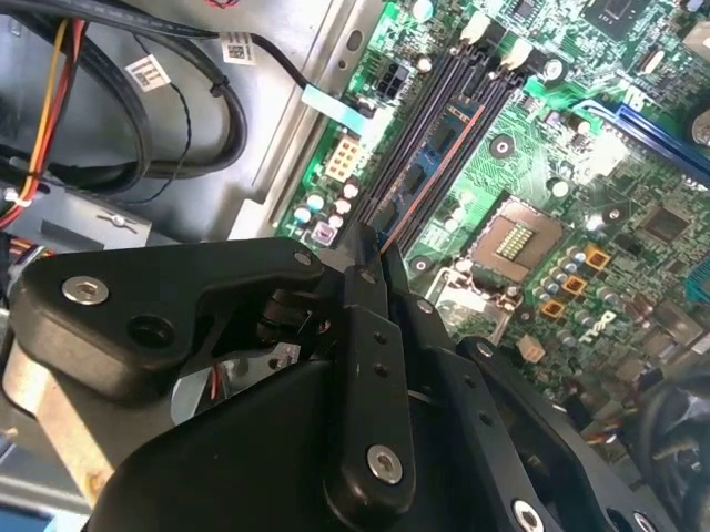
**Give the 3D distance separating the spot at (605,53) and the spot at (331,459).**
21.3 cm

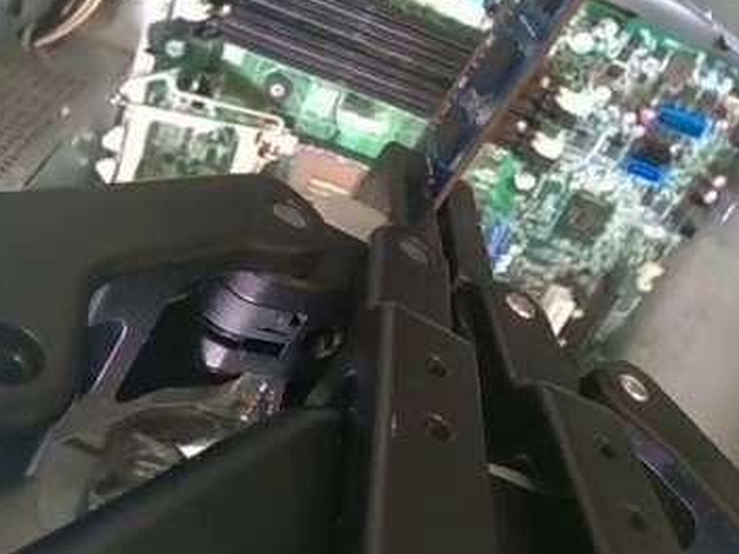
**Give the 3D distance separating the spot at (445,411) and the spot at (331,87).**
27.1 cm

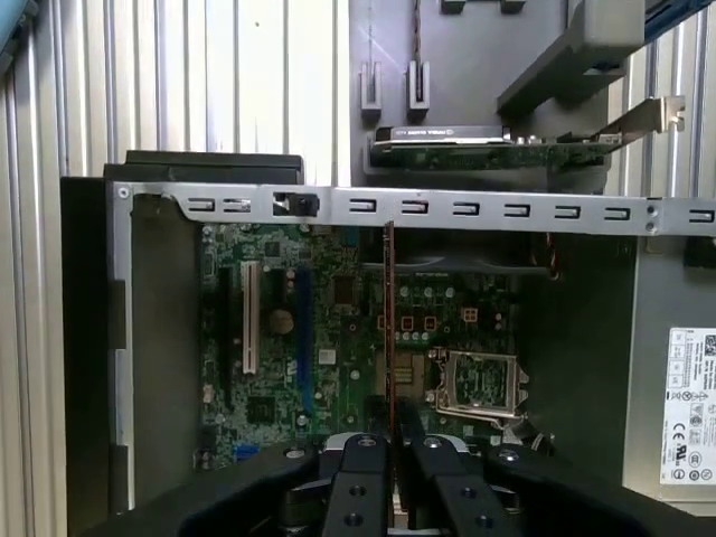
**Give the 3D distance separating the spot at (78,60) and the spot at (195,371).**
26.4 cm

